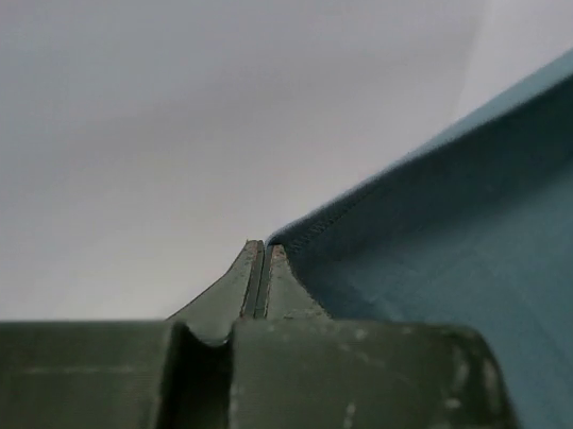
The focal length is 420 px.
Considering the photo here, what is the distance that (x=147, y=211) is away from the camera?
0.544 meters

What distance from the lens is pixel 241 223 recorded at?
661 millimetres

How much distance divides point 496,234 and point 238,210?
1.393 feet

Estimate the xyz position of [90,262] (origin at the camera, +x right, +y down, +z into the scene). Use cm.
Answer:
(-25.5, 6.3, 54.1)

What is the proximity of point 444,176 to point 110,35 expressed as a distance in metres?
0.338

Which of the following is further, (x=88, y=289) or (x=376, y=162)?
(x=376, y=162)

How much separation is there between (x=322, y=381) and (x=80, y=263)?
0.570 meters

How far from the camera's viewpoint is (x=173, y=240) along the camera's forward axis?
599 millimetres

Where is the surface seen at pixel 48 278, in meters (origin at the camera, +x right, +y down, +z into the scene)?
(-0.299, 0.081, 0.518)

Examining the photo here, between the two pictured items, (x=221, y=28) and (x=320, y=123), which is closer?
(x=221, y=28)

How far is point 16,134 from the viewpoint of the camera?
0.400 meters

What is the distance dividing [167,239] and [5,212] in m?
0.204

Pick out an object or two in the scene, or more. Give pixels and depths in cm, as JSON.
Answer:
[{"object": "teal hem", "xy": [459, 267], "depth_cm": 26.1}]

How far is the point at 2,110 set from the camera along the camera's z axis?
38.2 cm

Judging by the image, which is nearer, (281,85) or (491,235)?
(491,235)

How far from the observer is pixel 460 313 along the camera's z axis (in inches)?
10.15

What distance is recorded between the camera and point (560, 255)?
0.272m

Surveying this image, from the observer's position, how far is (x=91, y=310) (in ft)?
1.937
